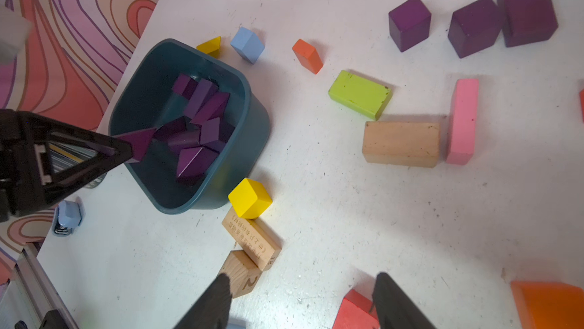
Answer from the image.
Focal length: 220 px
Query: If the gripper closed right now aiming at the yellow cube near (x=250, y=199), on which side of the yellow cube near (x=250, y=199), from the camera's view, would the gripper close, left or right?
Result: right
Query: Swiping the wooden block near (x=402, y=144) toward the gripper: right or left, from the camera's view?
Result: left
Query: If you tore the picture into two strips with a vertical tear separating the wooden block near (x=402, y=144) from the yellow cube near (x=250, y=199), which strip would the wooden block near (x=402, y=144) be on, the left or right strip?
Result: right
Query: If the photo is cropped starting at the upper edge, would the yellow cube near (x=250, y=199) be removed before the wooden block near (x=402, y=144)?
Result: no
